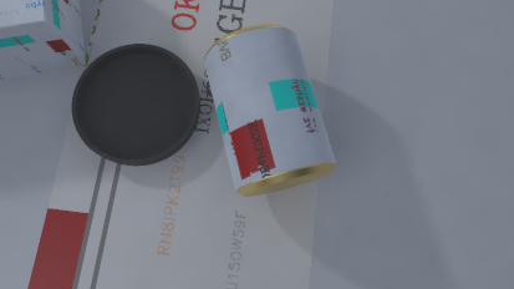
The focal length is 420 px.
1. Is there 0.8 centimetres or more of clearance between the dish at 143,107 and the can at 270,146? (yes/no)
Yes.
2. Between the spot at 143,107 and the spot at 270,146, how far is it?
13.0 centimetres.
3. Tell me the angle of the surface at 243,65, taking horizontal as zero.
19°.
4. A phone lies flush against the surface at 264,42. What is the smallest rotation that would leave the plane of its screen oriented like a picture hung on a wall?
81°.
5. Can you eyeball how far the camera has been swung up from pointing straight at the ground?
12°.
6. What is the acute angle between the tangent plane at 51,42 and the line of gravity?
0°.
